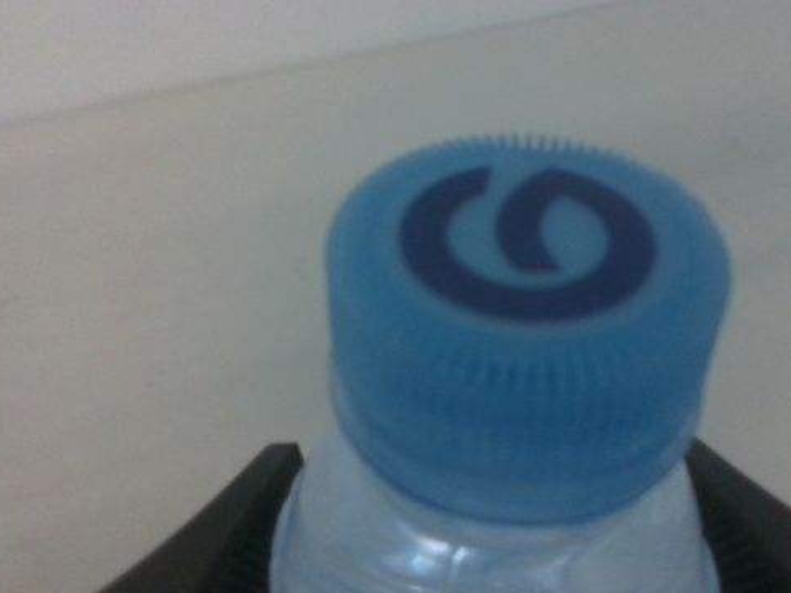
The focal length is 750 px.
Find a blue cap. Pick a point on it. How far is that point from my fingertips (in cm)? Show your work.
Where the fingertips would meet: pixel (483, 491), depth ≈ 11.9 cm
Blue cap: pixel (529, 262), depth ≈ 39.1 cm
Ahead = object depth − fingertip depth = 39.1 − 11.9 = 27.2 cm
Right of the fingertips ≈ 3.3 cm
Down from the fingertips ≈ -4.9 cm
Total distance = √(ahead² + right² + down²) = √(27.2² + 3.3² + (-4.9)²) = 27.8 cm
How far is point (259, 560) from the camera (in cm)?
9.0
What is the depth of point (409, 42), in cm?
43.0
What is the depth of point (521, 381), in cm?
33.7
